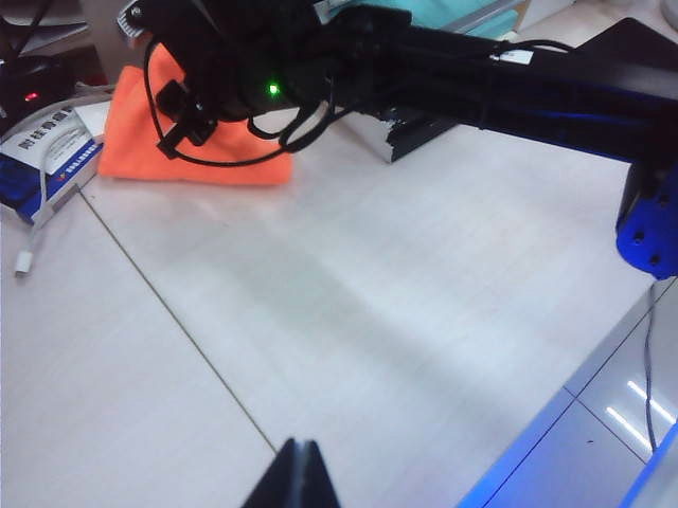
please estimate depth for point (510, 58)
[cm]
Approximately 31.3 centimetres.
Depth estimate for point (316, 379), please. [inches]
Approximately 18.2 inches.
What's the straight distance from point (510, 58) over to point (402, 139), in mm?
Approximately 300 millimetres.
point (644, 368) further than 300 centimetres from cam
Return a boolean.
False
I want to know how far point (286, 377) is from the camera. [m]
Approximately 0.460 metres.
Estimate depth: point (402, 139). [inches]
Approximately 24.0 inches.
